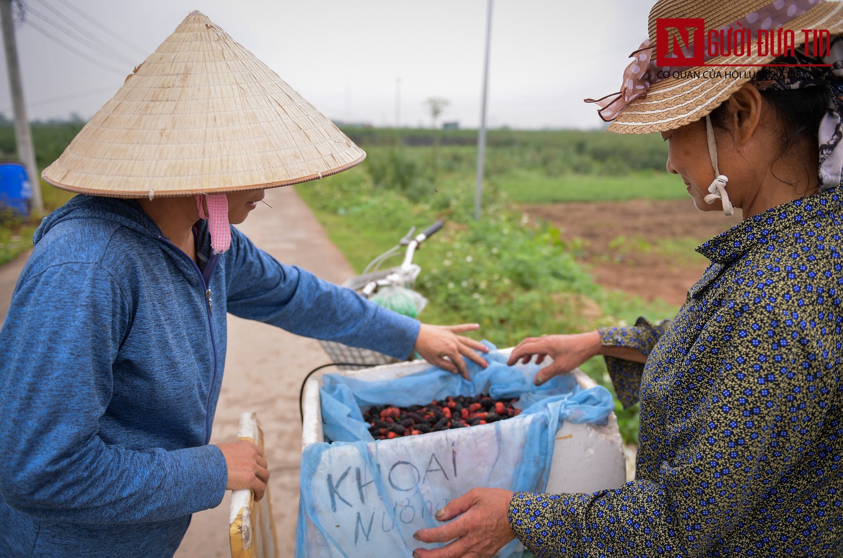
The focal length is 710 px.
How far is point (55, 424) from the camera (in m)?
0.707
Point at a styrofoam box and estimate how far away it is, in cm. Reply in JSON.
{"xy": [570, 452], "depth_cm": 101.4}
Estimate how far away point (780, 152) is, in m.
0.762
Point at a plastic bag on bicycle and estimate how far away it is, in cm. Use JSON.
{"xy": [400, 300], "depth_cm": 140.2}
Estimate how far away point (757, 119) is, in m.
0.748
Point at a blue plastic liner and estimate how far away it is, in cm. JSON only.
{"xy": [452, 384], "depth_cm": 119.4}
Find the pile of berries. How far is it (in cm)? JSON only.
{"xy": [436, 415], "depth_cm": 111.3}
